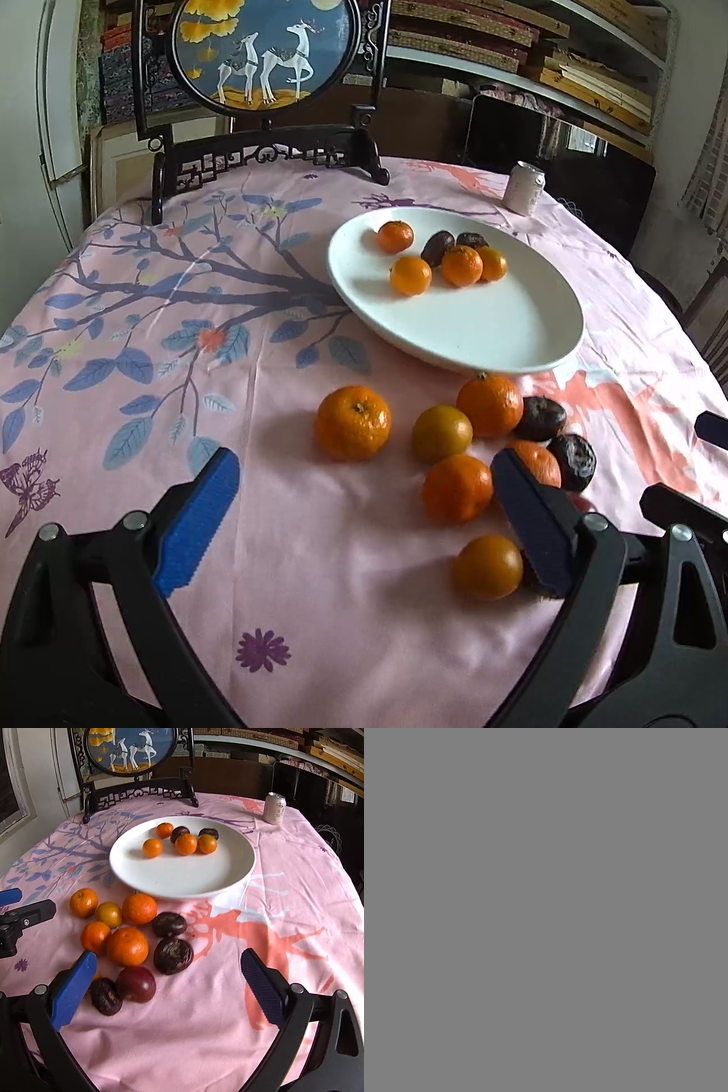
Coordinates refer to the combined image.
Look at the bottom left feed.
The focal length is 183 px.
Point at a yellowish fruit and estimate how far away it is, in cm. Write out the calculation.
Location: (108, 914)
Edges: (97, 906), (122, 921)
Span in pixels = √((122 - 97)² + (921 - 906)²) = 29 px
Actual span ≈ 3.7 cm
Depth = focal length · actual span / span in pixels = 183 · 3.7 / 29 = 23.3 cm
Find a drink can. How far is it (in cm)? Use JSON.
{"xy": [275, 808], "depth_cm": 40.9}
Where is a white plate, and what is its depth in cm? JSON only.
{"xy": [181, 875], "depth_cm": 29.3}
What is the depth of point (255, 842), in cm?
35.9
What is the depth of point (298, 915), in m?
0.225
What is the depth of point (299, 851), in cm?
33.7
